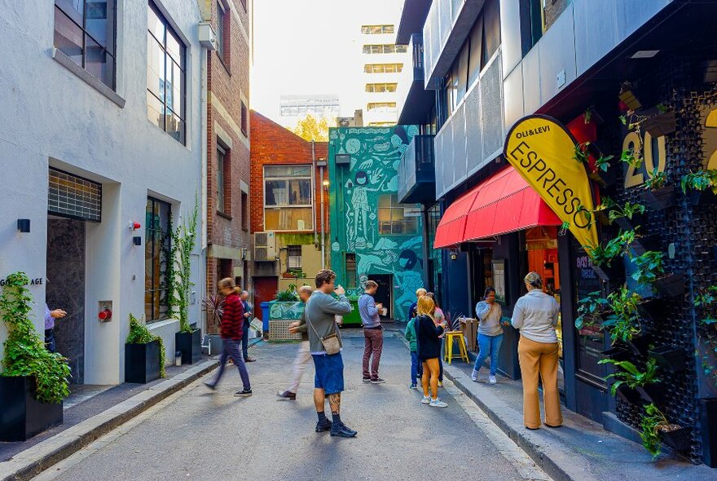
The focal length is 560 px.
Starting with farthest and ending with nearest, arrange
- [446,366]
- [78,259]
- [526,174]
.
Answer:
[446,366] > [78,259] > [526,174]

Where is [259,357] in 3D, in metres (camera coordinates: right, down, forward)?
(-2.55, 3.01, 14.34)

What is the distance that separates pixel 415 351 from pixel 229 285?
3.35 meters

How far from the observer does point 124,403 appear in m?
8.07

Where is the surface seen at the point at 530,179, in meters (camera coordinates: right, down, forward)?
(1.85, -0.66, 6.02)

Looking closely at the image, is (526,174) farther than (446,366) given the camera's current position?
No

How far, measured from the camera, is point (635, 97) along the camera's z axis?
5352 mm

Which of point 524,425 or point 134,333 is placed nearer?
point 524,425

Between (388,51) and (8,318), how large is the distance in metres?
63.4

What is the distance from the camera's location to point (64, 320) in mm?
9578

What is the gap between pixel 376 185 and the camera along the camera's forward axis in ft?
83.8

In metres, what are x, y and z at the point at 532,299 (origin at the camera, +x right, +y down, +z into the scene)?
(2.02, 0.69, 6.45)

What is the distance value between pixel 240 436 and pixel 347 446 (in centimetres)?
137

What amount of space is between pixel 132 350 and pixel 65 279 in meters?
1.67

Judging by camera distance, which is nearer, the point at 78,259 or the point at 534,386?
the point at 534,386

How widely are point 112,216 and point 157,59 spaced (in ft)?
14.4

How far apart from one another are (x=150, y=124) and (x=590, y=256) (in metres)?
9.01

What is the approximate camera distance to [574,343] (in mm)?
7531

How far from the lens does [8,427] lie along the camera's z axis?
5.93 m

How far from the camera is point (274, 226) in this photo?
84.2ft

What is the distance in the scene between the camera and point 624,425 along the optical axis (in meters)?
5.91

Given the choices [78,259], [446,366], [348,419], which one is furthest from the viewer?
[446,366]

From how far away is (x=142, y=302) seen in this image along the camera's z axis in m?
10.9
